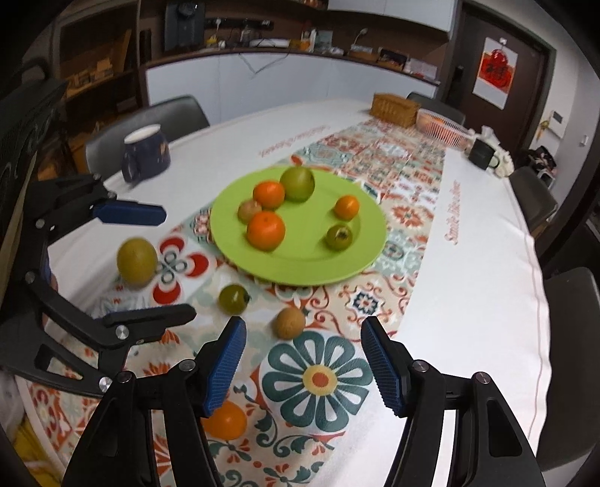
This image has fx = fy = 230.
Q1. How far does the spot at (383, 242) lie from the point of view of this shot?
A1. 25.4 cm.

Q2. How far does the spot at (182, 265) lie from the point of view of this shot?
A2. 23.4 cm.

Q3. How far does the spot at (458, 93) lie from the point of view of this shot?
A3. 133.0 cm.

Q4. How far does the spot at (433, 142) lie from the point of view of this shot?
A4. 65.1 cm.

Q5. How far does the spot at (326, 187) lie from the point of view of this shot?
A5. 33.0 cm.

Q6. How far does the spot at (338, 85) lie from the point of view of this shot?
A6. 155.6 cm.

